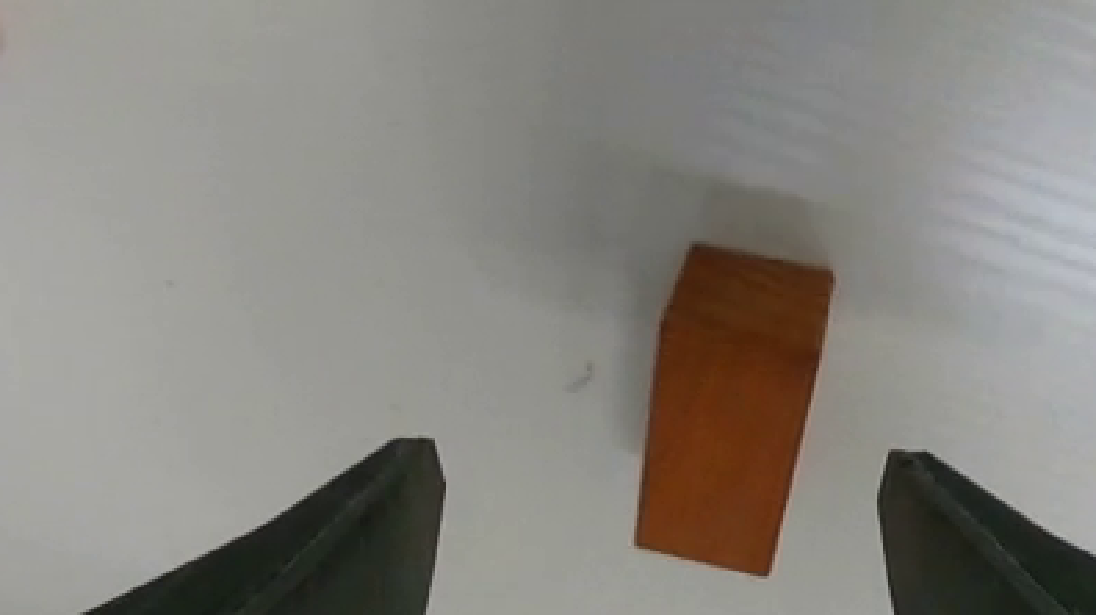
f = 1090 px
[request] depth from camera for the reddish-brown block at <745, 319>
Give it in cm. A rough figure will do.
[reply] 20 cm
[request] Looking at the picture, what's the actual width of the reddish-brown block at <745, 319>? Give it in cm. A rough figure will do.
[reply] 3 cm
